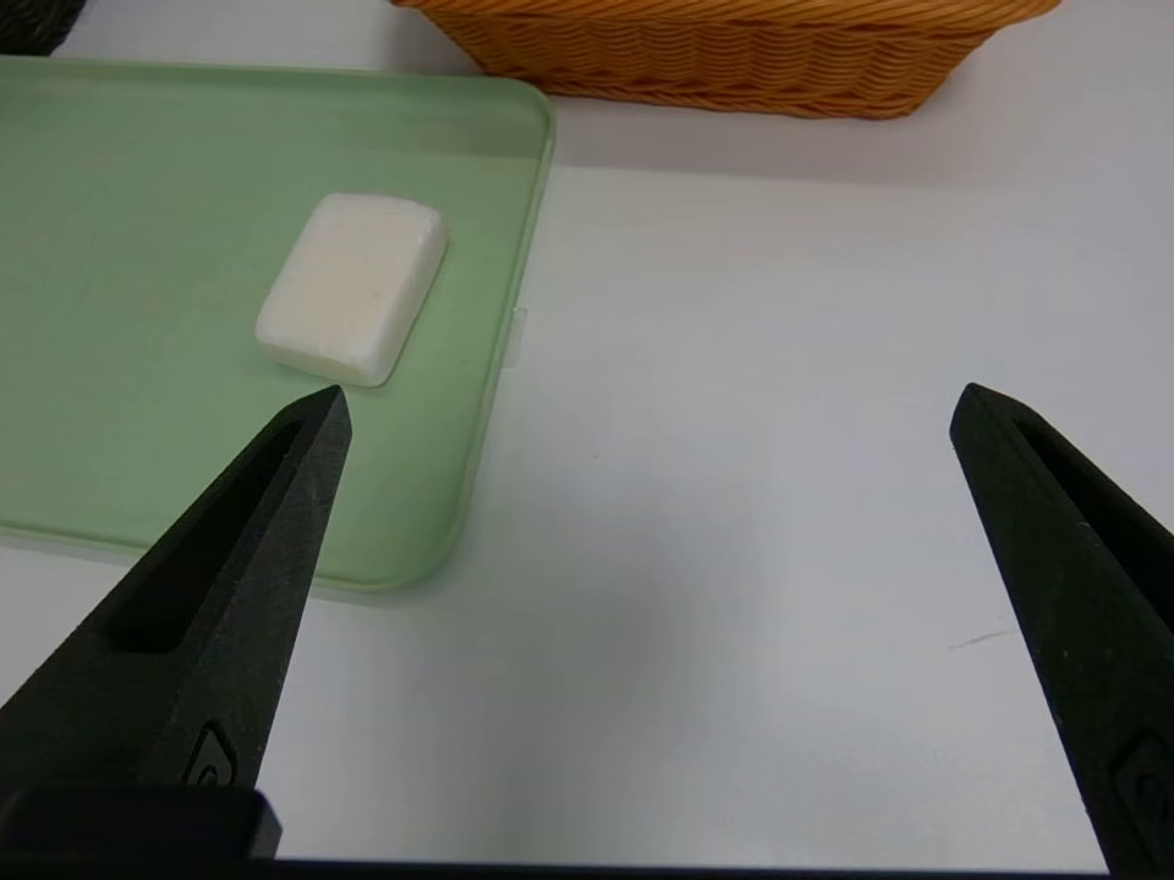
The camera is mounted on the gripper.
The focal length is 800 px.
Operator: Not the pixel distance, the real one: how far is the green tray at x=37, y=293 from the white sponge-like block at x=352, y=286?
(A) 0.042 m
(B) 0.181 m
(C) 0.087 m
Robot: B
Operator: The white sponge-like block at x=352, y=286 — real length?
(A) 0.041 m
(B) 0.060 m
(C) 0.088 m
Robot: C
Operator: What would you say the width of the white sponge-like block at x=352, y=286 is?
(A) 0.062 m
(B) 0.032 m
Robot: A
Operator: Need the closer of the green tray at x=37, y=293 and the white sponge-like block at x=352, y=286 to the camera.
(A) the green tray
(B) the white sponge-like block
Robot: B
